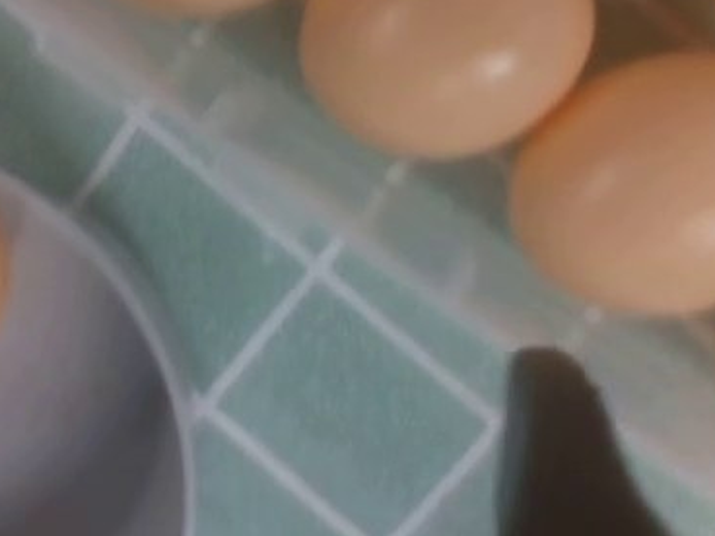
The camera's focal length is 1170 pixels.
(1) I want the one farther from the camera, the spot at <391, 435> or the spot at <583, 98>.
Solution: The spot at <391, 435>
(2) What's the distance to the spot at <78, 96> from the camera position?
Solution: 0.242 metres
(3) depth of the spot at <370, 92>
Solution: 0.196 metres
(4) I'd like to know the distance between the spot at <583, 98> and the spot at <533, 131>.
Solution: 0.011 metres
(5) The spot at <533, 131> and the spot at <405, 445>: which is further from the camera?
Solution: The spot at <405, 445>
(6) What's the distance from my viewpoint to the spot at <173, 39>?
Solution: 0.234 metres
